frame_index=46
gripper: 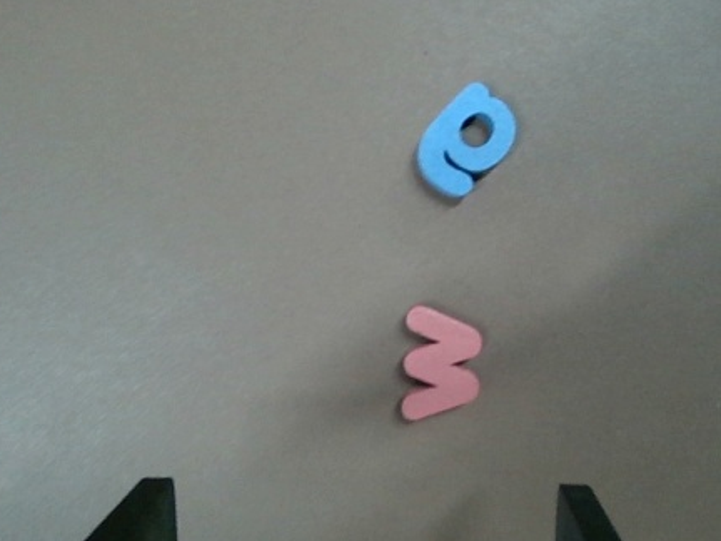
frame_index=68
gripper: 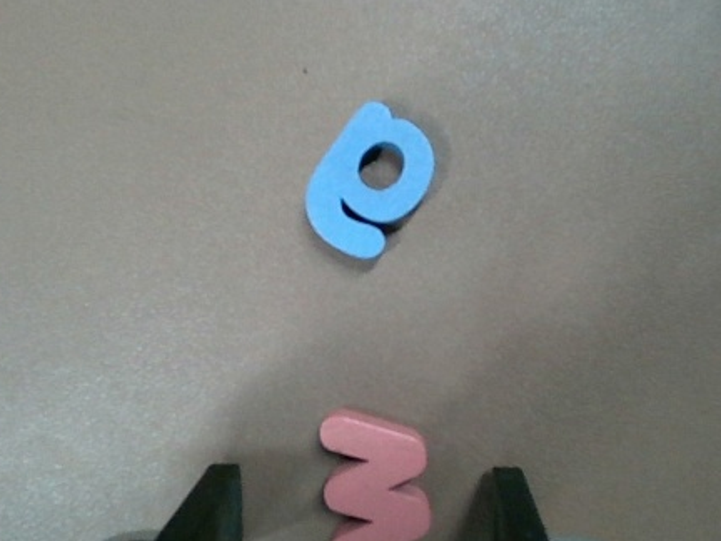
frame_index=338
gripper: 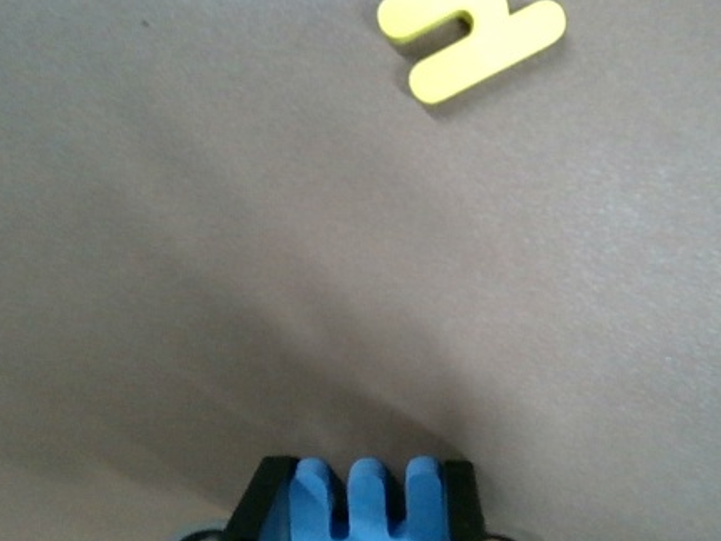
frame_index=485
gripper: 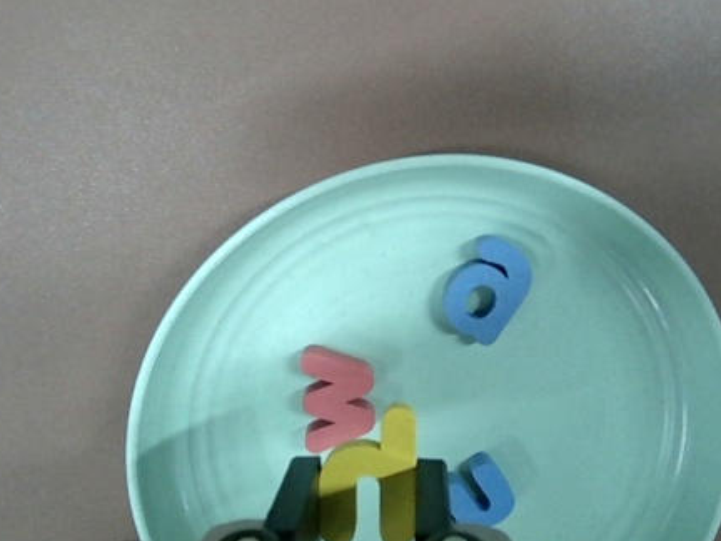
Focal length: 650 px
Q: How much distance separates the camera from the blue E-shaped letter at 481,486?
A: 227 millimetres
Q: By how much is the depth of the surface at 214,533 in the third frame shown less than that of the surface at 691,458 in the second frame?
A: 28 millimetres
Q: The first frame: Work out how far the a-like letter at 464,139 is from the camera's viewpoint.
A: 206 millimetres
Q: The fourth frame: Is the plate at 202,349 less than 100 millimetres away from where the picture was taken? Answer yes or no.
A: no
